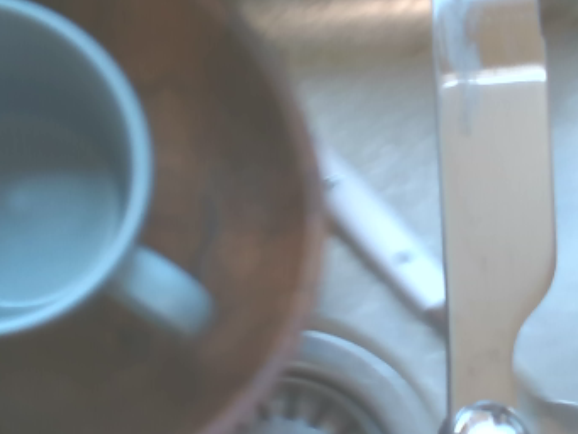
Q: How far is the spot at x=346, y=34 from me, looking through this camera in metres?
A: Somewhere near 0.368 m.
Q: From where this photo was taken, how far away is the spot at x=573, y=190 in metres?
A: Maybe 0.365 m.
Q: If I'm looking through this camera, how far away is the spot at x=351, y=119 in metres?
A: The spot at x=351, y=119 sits about 0.363 m away.
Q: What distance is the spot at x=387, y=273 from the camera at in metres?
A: That's 0.352 m.
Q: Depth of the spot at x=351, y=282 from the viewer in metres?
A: About 0.351 m from the camera.
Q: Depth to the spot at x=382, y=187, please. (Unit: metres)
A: I'd say 0.359 m.
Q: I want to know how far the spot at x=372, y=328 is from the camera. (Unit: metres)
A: Maybe 0.348 m.
